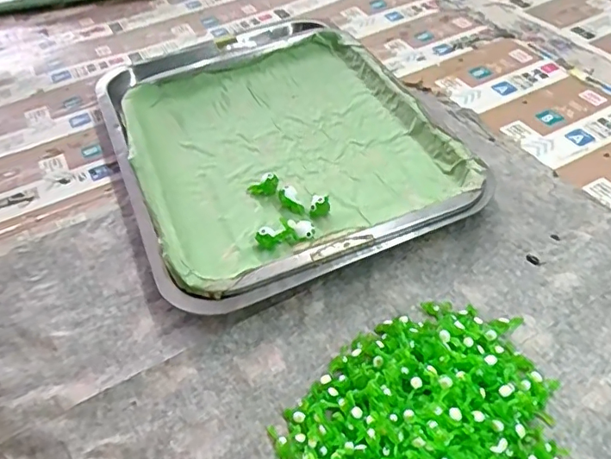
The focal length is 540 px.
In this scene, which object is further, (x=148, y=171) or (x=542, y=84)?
(x=542, y=84)

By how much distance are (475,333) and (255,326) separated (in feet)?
0.463

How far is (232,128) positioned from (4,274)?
0.225 meters

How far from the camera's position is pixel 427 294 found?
37.1cm

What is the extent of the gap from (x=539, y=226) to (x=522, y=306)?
0.080 m

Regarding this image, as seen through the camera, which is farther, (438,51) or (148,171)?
(438,51)

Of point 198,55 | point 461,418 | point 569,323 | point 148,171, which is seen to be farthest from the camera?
point 198,55

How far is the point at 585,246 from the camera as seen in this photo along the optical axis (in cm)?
38.9

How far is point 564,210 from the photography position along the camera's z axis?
41.6 centimetres

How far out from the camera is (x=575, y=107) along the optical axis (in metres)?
0.502

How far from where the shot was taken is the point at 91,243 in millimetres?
428

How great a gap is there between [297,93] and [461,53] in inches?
7.54

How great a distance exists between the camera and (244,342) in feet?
1.174

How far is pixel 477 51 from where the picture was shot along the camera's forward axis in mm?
589

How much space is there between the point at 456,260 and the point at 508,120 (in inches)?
7.15

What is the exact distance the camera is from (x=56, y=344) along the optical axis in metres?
0.364

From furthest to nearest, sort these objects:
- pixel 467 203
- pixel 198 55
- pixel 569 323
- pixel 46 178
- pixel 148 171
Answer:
1. pixel 198 55
2. pixel 46 178
3. pixel 148 171
4. pixel 467 203
5. pixel 569 323

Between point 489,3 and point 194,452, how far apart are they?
60.6cm

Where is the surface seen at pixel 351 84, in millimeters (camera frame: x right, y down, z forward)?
(45, -141, 530)

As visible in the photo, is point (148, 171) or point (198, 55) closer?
point (148, 171)

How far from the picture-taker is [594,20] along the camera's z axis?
1.993ft

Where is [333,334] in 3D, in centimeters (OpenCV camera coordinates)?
(1.9, 6.9, 35.5)

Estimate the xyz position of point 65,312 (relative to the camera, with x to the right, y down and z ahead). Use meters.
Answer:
(-0.168, 0.058, 0.382)
